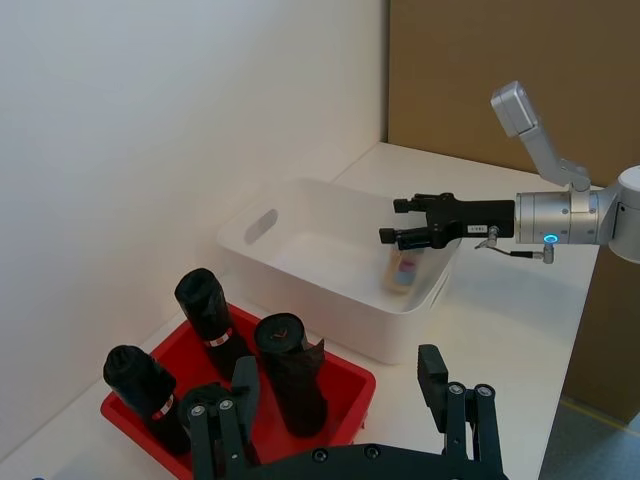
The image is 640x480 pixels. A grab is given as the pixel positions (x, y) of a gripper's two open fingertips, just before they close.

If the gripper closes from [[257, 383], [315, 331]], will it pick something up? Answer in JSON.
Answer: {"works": true}

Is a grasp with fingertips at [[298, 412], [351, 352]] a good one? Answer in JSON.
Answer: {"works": false, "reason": "slips"}

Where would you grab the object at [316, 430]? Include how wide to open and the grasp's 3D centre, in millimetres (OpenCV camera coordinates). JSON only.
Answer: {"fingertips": [[264, 383], [312, 330]], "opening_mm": 67, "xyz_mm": [-30, 111, 359]}

